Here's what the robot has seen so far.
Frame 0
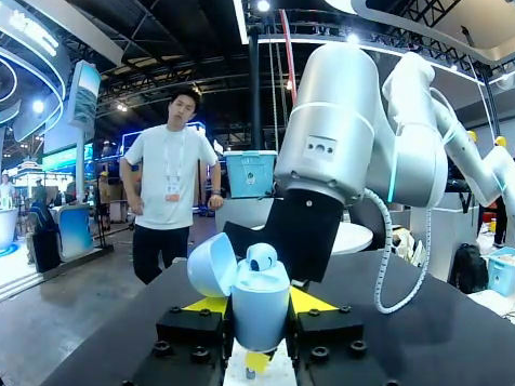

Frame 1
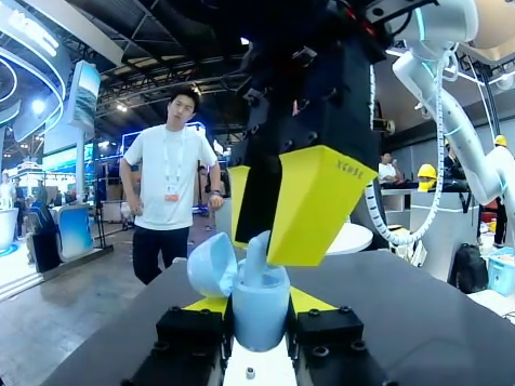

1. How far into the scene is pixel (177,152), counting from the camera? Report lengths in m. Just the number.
1.175
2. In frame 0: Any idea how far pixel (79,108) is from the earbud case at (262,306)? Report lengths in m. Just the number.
3.509
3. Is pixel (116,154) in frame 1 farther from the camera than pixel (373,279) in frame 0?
yep
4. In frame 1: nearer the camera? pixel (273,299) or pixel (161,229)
pixel (273,299)
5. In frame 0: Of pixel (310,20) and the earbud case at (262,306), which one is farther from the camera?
pixel (310,20)
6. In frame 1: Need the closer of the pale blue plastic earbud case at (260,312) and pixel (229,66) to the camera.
pale blue plastic earbud case at (260,312)
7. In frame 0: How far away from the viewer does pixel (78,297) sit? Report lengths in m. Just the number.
1.441
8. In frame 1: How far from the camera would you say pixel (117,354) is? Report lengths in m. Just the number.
0.210
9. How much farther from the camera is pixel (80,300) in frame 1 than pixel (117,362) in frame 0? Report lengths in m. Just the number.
1.218
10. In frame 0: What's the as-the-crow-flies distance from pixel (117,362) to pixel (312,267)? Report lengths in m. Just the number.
0.279
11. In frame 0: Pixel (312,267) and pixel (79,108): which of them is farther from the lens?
pixel (79,108)
